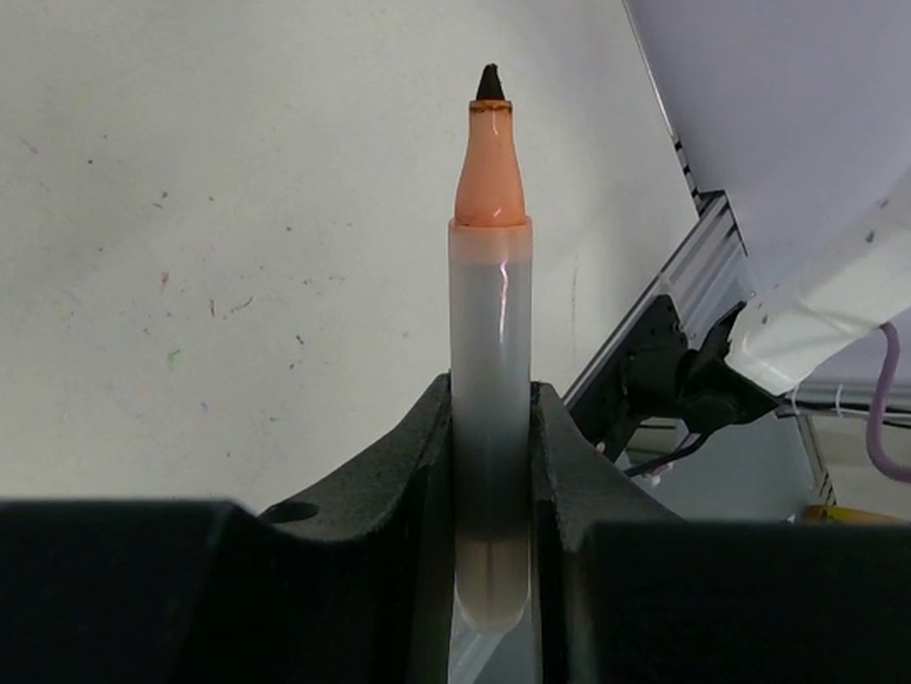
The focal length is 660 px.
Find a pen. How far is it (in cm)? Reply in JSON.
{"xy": [488, 243], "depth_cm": 10.5}
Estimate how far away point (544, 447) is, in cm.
10.2
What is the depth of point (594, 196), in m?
0.591
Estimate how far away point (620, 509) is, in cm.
7.8
